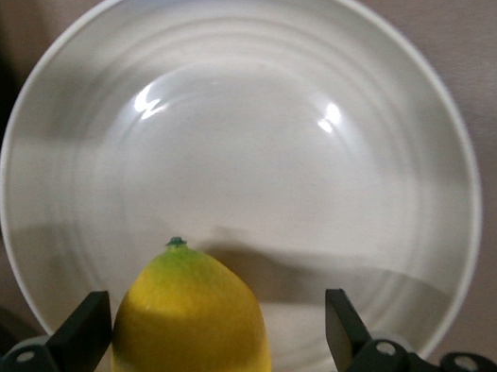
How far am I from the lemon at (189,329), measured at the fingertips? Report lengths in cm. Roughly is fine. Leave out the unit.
4

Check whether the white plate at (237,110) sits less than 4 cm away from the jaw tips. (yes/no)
no

